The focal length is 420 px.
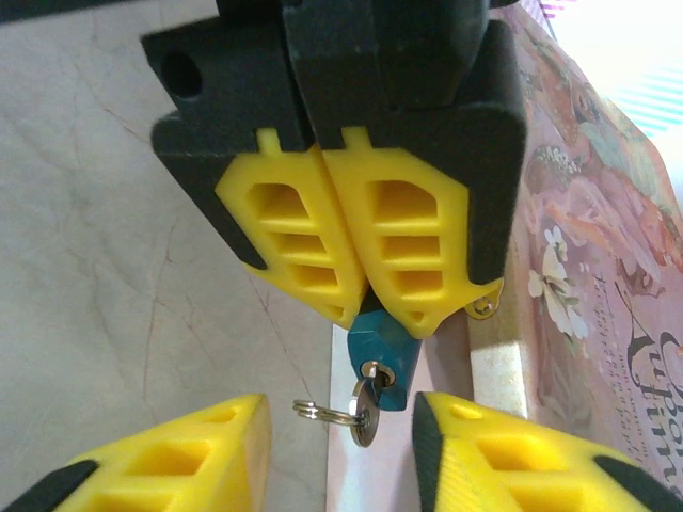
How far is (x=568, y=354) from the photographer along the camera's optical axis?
0.115 metres

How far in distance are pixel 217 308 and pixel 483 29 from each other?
0.414 feet

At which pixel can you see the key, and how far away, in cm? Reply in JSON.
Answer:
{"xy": [366, 416], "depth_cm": 9.3}

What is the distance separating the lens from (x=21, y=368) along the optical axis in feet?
0.363

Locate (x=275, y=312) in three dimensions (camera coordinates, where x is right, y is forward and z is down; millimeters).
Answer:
(-23, 161, 21)

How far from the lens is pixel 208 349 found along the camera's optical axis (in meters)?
0.141

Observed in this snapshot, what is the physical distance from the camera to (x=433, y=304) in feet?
0.278

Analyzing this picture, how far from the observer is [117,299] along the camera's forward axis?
0.423 ft

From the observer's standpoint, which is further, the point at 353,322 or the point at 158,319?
the point at 158,319

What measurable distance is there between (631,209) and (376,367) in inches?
6.07

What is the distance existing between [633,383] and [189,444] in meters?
0.137

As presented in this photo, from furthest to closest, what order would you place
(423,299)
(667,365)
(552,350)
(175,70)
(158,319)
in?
(667,365) > (158,319) > (552,350) > (423,299) > (175,70)

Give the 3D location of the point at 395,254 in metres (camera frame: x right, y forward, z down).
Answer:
(0.011, 0.076, -0.001)

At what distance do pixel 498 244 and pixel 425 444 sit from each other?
0.152 feet

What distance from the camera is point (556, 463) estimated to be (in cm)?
6.3

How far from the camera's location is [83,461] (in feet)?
0.213

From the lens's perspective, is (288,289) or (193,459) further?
(288,289)

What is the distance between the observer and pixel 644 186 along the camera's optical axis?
199 mm
